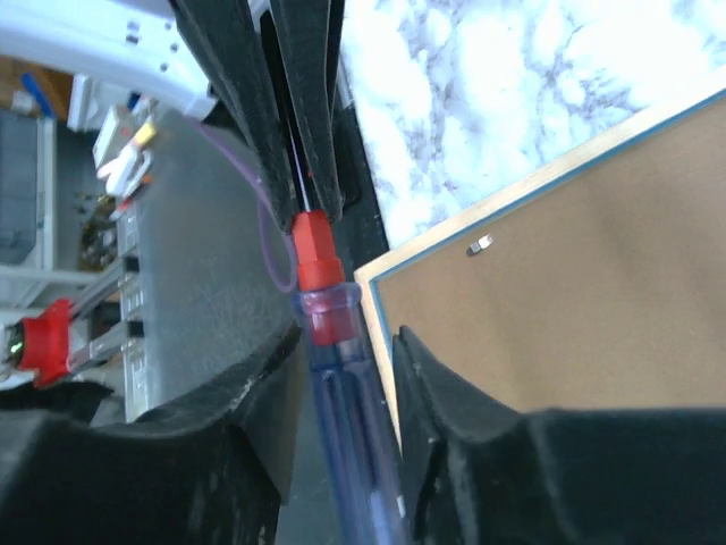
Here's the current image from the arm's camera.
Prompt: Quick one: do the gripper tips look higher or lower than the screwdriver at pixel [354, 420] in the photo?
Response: higher

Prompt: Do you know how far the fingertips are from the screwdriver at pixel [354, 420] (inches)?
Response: 1.4

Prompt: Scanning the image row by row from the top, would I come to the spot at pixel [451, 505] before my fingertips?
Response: no

